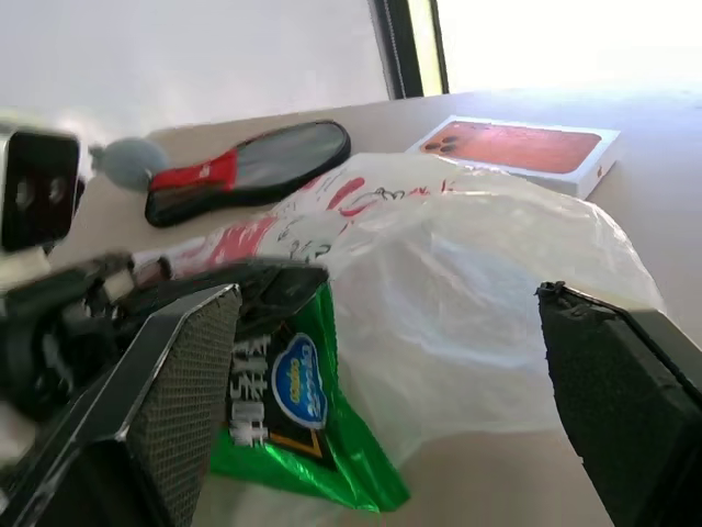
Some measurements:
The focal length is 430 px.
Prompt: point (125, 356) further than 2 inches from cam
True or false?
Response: True

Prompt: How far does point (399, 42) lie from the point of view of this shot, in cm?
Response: Maybe 79.5 centimeters.

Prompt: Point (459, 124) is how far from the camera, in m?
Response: About 0.450 meters from the camera.

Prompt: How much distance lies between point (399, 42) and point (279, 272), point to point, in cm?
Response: Just about 77.3 centimeters.

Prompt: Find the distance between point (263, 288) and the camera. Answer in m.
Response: That's 0.150 meters.

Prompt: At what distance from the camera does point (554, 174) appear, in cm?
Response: The depth is 34.3 centimeters.

